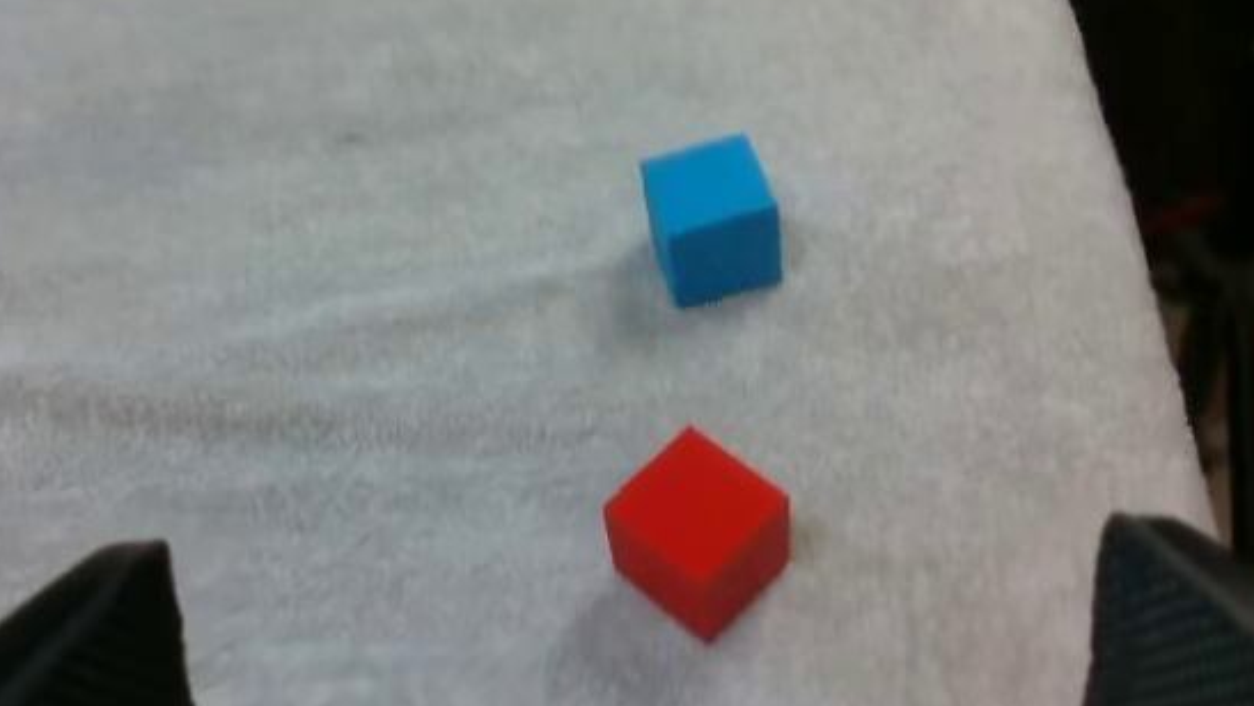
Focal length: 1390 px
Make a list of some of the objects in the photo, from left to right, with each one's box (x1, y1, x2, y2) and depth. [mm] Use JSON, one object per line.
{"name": "red cube", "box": [603, 426, 791, 642], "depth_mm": 405}
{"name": "blue cube", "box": [640, 135, 784, 307], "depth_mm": 478}

